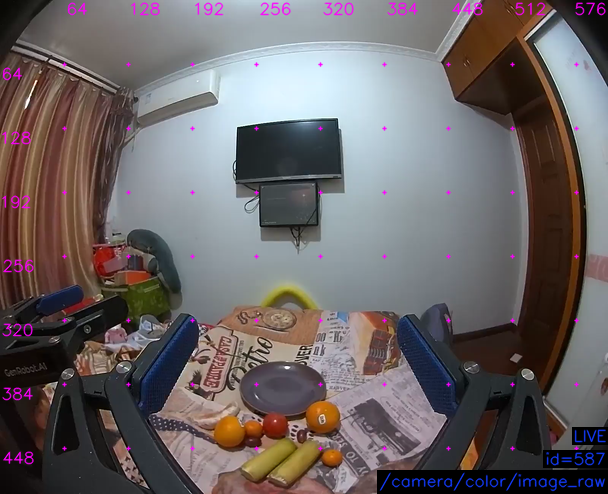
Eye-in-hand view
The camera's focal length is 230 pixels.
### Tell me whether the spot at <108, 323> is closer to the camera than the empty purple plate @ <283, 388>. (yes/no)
yes

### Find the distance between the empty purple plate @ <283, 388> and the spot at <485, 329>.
198 centimeters

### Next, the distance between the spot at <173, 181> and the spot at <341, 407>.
188 centimeters

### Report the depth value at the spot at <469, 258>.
144 centimeters

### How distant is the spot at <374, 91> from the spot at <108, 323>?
195 centimeters

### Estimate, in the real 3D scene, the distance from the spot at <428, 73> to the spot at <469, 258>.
158 centimeters

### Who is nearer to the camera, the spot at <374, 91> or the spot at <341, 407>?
the spot at <341, 407>

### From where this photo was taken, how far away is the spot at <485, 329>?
148 centimeters

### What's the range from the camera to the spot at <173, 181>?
165 centimeters

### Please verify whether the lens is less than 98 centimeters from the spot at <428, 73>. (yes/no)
no

